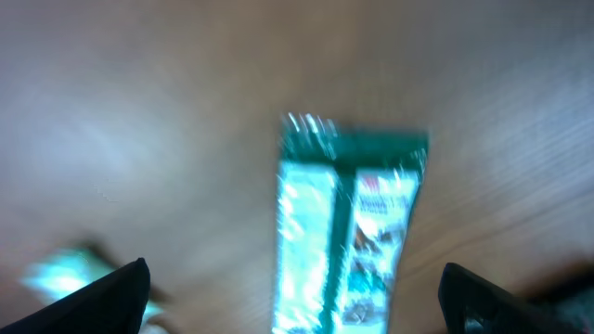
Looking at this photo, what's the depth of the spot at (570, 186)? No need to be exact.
30cm

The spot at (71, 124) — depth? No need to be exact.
28cm

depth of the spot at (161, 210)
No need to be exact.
31cm

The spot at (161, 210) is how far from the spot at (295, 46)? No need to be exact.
21cm

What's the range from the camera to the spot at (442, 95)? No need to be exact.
27cm

